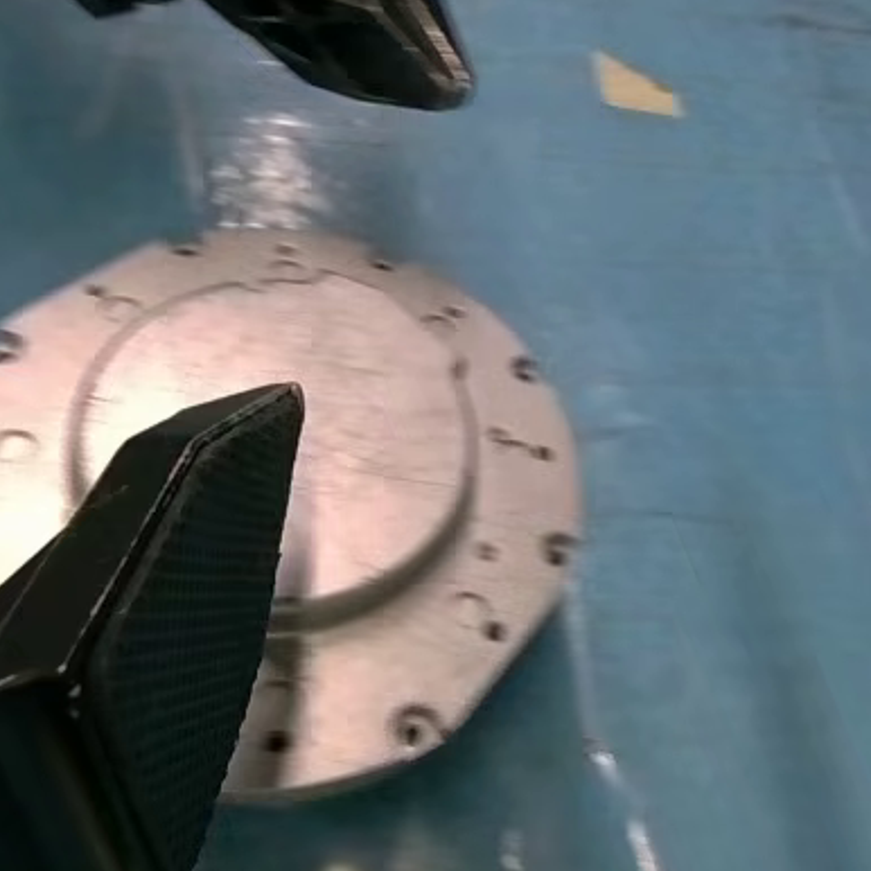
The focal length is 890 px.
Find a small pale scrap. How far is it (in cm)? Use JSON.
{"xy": [626, 89], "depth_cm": 29.5}
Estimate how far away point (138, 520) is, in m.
0.069
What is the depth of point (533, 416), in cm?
15.3
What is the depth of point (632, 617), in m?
0.181
